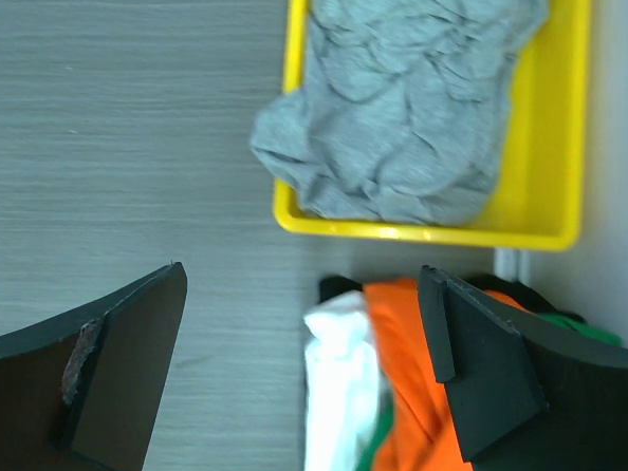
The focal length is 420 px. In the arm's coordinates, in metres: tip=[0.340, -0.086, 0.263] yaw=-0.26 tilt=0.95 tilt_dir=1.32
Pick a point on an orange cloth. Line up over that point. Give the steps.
Orange cloth: at (420, 450)
Spot straight below the gripper: (311, 266)
Offset right in the picture: about 0.076 m
Offset up in the picture: about -0.122 m
Picture right, in the arm's axes = (cos(yaw), sin(yaw)) = (cos(-0.26), sin(-0.26)) = (0.966, -0.257)
Picture up, in the arm's axes = (-sin(yaw), cos(yaw)) = (0.257, 0.966)
Move = offset right * picture right + offset up * picture up = 0.076 * (0.966, -0.257) + (-0.122) * (0.257, 0.966) = (0.042, -0.137) m
Goal = tip + move = (0.340, -0.086) + (0.042, -0.137) = (0.382, -0.223) m
Distance to move = sqrt(0.042^2 + (-0.137)^2) = 0.143 m
Lined up to begin with (within 0.02 m)? 0.143 >= 0.02, so no
